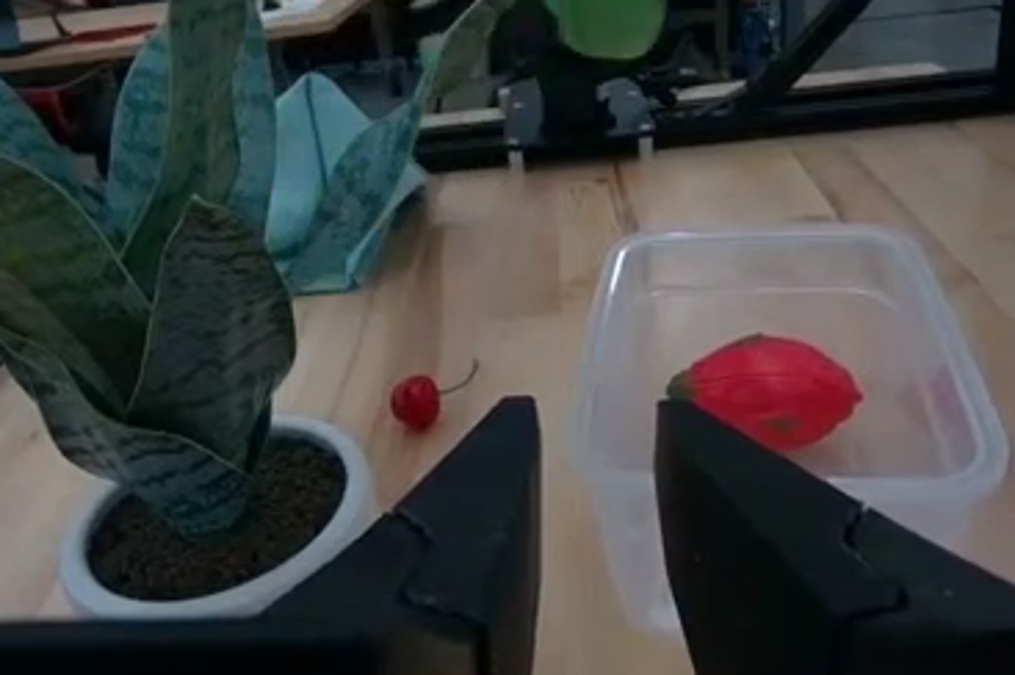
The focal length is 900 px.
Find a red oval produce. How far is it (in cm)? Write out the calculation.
Position in the image: (764, 383)
Endpoints: (711, 354), (840, 424)
Span in pixels = √((840 - 711)² + (424 - 354)²) = 147 px
True span ≈ 5.7 cm
Depth = focal length × true span / span in pixels = 900 × 5.7 / 147 = 34.9 cm
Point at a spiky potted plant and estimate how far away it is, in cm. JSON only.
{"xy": [117, 283], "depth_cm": 20.2}
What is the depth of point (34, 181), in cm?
17.5
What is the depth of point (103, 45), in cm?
196.3
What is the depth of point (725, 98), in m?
0.77
